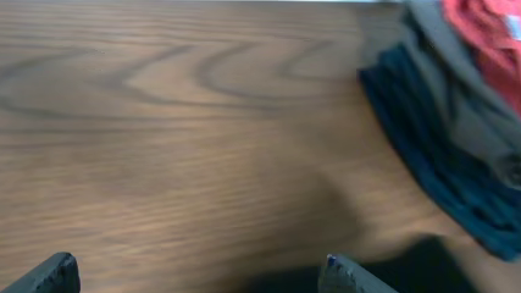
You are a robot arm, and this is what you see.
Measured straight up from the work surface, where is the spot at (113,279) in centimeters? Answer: 0.0 cm
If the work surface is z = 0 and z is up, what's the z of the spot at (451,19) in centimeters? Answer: 10.2 cm
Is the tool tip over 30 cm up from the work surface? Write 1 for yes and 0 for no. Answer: 0
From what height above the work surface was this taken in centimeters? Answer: 33.0 cm
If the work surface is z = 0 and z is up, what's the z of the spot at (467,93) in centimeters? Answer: 8.8 cm
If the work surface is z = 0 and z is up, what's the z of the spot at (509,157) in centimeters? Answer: 9.5 cm
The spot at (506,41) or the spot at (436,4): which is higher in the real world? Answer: The spot at (506,41)
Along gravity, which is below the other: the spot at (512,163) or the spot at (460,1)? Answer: The spot at (512,163)
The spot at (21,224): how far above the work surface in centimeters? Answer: 0.0 cm
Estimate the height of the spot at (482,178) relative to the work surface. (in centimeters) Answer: 5.1 cm
